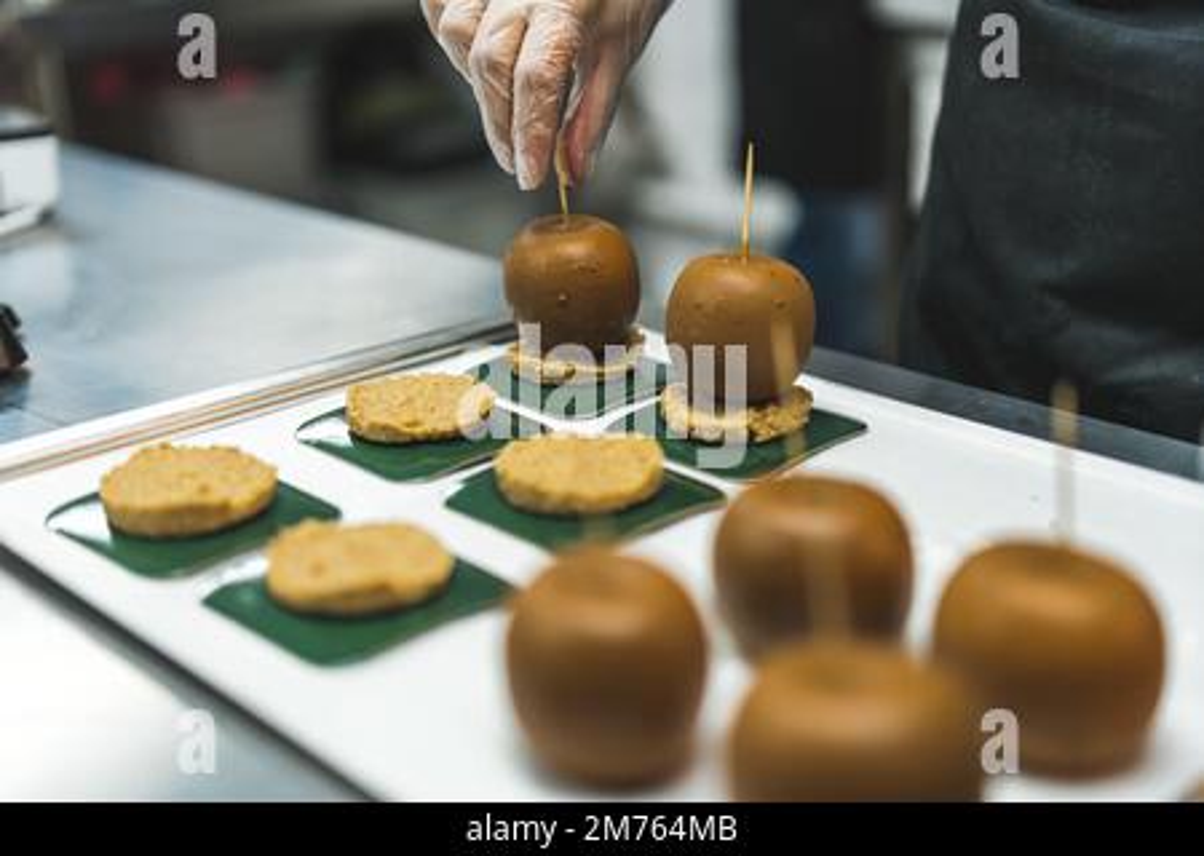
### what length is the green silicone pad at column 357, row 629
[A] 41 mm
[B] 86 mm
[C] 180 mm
[B]

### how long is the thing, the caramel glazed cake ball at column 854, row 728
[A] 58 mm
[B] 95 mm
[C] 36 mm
[A]

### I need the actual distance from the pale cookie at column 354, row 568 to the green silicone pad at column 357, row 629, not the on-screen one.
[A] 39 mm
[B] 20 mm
[B]

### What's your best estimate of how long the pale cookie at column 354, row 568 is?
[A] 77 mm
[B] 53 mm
[B]

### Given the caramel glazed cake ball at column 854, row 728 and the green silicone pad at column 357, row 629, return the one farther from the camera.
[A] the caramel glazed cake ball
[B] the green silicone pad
[B]

